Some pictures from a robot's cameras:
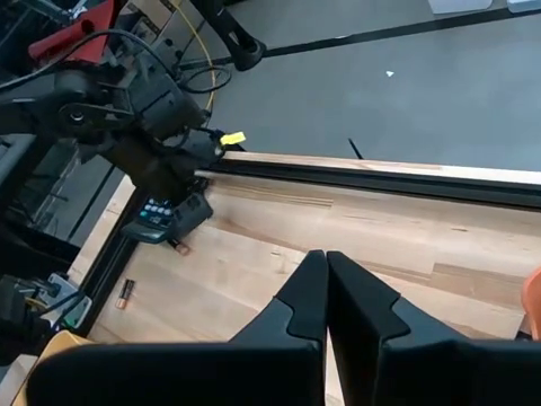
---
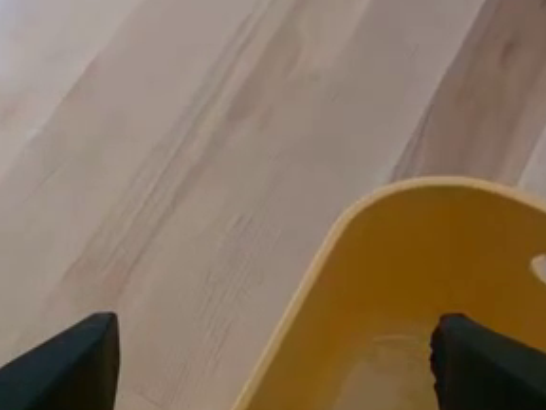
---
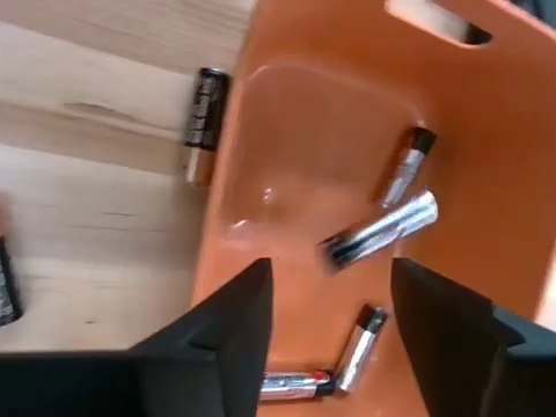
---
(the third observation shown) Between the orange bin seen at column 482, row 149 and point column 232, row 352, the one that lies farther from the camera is the orange bin seen at column 482, row 149.
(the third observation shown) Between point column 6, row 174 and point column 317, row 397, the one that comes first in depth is point column 6, row 174.
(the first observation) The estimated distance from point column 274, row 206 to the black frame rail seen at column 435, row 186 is 226mm.
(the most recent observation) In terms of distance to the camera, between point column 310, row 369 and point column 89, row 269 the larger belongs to point column 310, row 369.
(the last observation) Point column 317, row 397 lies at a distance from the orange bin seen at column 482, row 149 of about 161mm.
